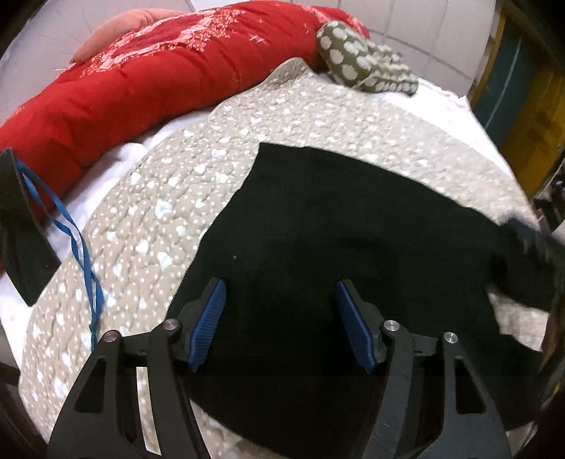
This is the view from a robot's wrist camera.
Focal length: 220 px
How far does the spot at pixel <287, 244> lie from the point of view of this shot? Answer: 6.2in
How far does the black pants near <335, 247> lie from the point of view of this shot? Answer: 6.3in
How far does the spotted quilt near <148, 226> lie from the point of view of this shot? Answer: 6.5in
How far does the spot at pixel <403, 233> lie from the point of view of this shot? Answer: 6.9in
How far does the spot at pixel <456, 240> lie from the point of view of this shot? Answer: 6.9in
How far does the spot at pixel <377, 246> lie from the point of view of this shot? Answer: 6.5in
